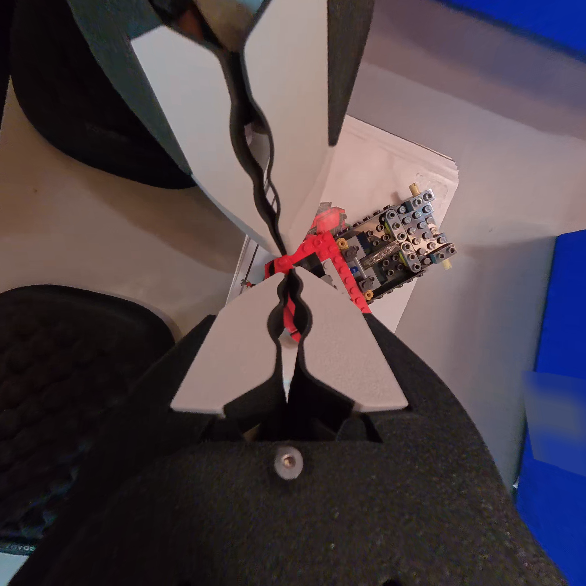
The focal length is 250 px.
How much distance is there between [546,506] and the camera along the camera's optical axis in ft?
0.605

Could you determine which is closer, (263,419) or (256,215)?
(263,419)

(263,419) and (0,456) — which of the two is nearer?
(263,419)

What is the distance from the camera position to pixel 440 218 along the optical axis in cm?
18.4

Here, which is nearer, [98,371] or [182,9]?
[182,9]

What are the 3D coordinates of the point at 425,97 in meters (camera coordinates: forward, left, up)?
(0.174, -0.094, 0.139)

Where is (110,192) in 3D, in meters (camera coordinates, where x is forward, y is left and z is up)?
(0.162, 0.120, 0.066)

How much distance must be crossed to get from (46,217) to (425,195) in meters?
0.250

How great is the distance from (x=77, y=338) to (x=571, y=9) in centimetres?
36.5

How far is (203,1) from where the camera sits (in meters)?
0.088

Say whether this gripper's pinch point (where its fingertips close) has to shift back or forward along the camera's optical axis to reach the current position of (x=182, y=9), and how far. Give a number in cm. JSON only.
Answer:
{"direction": "back", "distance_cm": 6.4}

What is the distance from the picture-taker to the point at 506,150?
184 millimetres

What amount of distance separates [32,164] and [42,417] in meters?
0.160

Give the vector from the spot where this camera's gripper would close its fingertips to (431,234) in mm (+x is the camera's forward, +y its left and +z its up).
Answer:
(31, -100, 32)

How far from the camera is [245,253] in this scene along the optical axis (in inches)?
6.86

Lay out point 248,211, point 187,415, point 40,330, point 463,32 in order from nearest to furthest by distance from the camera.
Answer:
1. point 187,415
2. point 248,211
3. point 40,330
4. point 463,32

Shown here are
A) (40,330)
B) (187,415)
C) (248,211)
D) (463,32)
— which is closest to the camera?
(187,415)

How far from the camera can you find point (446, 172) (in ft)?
0.594

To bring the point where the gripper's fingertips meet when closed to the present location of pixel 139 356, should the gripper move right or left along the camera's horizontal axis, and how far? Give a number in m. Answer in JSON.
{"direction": "left", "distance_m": 0.098}

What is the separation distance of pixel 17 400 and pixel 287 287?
0.183 meters

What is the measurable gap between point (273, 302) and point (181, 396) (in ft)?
0.156

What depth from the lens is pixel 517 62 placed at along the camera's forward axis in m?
0.177

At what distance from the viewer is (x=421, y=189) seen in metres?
0.181

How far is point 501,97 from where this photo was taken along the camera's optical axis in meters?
0.179

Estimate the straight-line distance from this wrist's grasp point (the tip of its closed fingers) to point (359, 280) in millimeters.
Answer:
53

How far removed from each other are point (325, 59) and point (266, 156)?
9.8 centimetres

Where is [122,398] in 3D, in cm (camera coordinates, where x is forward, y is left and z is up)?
(15.9, 11.0, -6.8)
